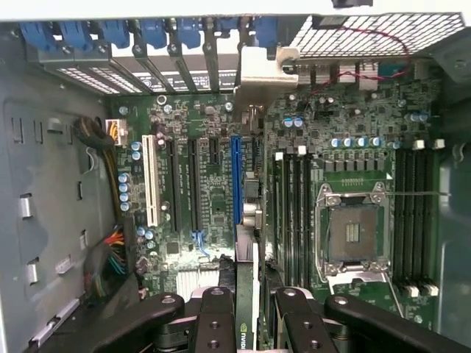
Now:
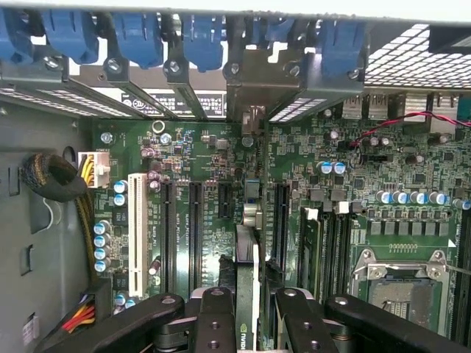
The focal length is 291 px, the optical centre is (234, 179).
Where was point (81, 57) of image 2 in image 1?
[121, 44]
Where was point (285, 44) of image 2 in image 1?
[237, 30]
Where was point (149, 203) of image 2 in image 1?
[158, 158]
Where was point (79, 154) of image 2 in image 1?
[106, 121]
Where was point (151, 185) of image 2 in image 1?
[159, 142]
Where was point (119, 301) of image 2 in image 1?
[140, 232]
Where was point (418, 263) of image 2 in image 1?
[364, 192]
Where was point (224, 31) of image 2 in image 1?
[200, 25]
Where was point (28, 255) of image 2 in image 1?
[79, 188]
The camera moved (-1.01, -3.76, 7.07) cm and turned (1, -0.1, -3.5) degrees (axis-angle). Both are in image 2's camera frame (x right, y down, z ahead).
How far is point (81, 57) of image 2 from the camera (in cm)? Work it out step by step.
Same point in image 1: (121, 44)
Lens distortion: small
With the camera's turn undone = (121, 44) rotated by (-1, 0.1, 3.5) degrees = (131, 44)
Disparity in x = 131 - 81 = 50 px
Pixels from centre = 131 - 234 = -103 px
Depth = (focal length × move right - pixels from centre × move ahead) / disparity = (291 × (-1.01) - (-103) × 7.07) / 50 = (-293.91 - (-728.21)) / 50 = 434.3 / 50 = 8.7 cm
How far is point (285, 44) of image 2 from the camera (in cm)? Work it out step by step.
Same point in image 1: (237, 30)
Lens distortion: small
With the camera's turn undone = (237, 30) rotated by (-1, 0.1, 3.5) degrees = (246, 37)
Disparity in x = 246 - 285 = -39 px
Pixels from centre = 246 - 234 = 12 px
Depth = (focal length × move right - pixels from centre × move ahead) / disparity = (291 × (-1.01) - 12 × 7.07) / (-39) = (-293.91 - 84.84) / (-39) = -378.75 / (-39) = 9.7 cm
